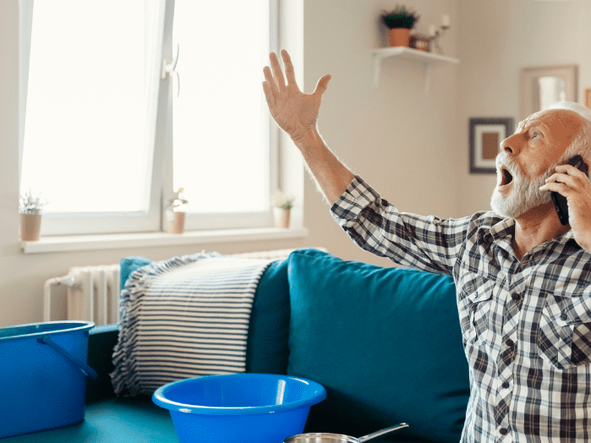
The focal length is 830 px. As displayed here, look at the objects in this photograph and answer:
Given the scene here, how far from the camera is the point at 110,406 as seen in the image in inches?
89.6

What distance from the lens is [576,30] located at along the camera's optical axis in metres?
4.79

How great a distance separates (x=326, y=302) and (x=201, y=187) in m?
1.85

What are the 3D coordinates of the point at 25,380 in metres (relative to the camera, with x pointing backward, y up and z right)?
(-2.04, -0.38, -0.64)

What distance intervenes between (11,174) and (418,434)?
169 centimetres

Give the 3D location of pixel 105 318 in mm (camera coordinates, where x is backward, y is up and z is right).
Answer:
(-2957, -339, -660)

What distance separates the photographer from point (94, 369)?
2.34 meters

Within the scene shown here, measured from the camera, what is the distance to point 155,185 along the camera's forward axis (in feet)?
11.6

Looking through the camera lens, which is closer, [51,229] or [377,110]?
[51,229]

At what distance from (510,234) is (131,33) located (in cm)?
230

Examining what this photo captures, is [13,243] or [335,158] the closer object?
[335,158]

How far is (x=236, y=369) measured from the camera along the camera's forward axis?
2126mm

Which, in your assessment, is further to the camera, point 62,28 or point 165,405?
point 62,28

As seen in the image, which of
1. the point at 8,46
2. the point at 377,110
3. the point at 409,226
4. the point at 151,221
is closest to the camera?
the point at 409,226

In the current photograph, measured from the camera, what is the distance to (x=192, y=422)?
1.81 metres

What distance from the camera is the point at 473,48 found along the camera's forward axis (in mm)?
5128

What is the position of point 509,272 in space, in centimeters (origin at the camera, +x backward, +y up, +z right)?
(-147, -9, 39)

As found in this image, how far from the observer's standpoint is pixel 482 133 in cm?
509

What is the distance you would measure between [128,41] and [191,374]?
5.64 ft

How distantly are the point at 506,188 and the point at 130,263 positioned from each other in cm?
135

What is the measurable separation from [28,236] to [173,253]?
66 cm

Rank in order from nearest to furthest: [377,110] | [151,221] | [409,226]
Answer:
[409,226], [151,221], [377,110]

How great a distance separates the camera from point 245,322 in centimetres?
215
